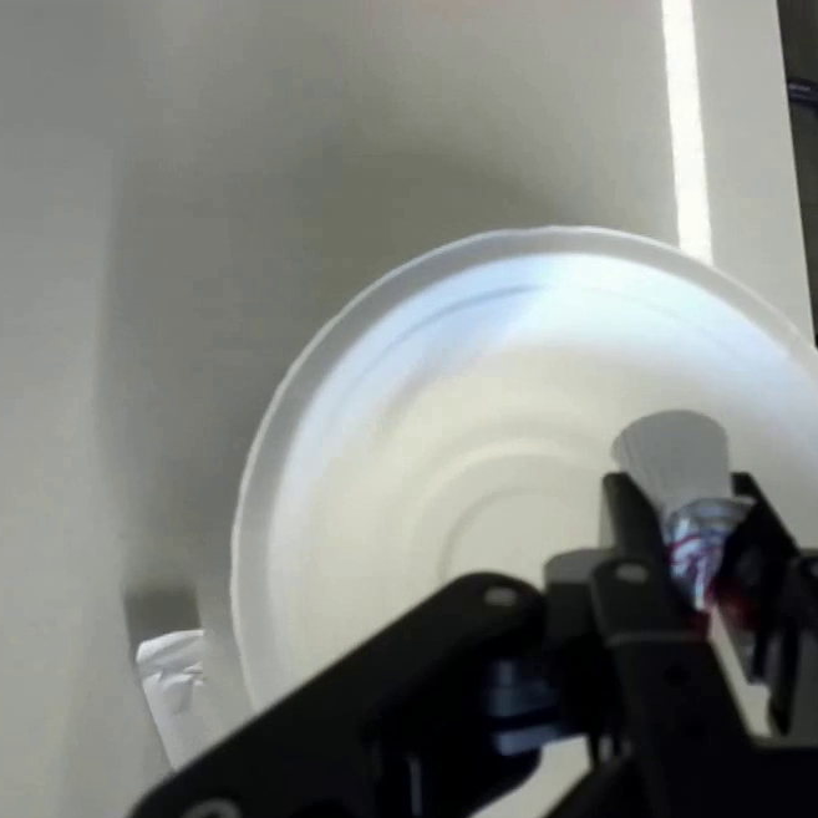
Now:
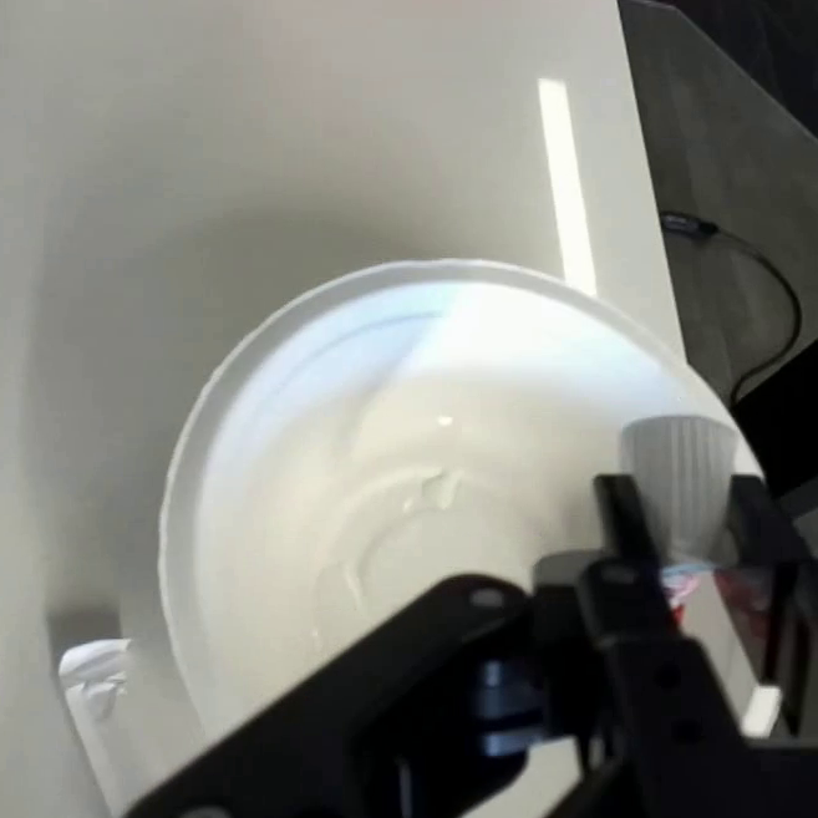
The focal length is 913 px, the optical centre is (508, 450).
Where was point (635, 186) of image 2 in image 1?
[767, 107]
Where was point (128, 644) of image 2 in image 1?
[205, 634]
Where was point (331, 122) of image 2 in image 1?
[426, 37]
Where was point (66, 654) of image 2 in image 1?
[143, 643]
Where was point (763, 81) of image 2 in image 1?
out of view
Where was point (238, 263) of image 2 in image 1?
[321, 209]
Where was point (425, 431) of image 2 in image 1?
[517, 406]
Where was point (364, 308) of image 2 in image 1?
[454, 289]
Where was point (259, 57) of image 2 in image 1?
out of view
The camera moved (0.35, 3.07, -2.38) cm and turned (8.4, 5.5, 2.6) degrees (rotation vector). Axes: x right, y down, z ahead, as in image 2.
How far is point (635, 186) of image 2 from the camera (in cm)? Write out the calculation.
Same point in image 1: (767, 107)
Lens distortion: small
With the camera's turn undone = (767, 107) rotated by (-8.4, -5.5, -2.6) degrees = (654, 250)
Disparity in y = 250 − 186 = 64 px
Pixels from centre = 250 − 450 = -200 px
Depth = (focal length × move down − pixels from centre × move ahead) ÷ disparity = (913 × 3.07 − (-200) × (-2.38)) ÷ 64 = (2802.91 − 476) ÷ 64 = 2326.91 ÷ 64 = 36.4 cm
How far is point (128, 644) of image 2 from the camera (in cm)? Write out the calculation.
Same point in image 1: (205, 634)
Lens distortion: small
With the camera's turn undone = (205, 634) rotated by (-8.4, -5.5, -2.6) degrees = (101, 806)
Disparity in y = 806 − 644 = 162 px
Pixels from centre = 806 − 450 = 356 px
Depth = (focal length × move down − pixels from centre × move ahead) ÷ disparity = (913 × 3.07 − 356 × (-2.38)) ÷ 162 = (2802.91 − (-847.28)) ÷ 162 = 3650.19 ÷ 162 = 22.5 cm
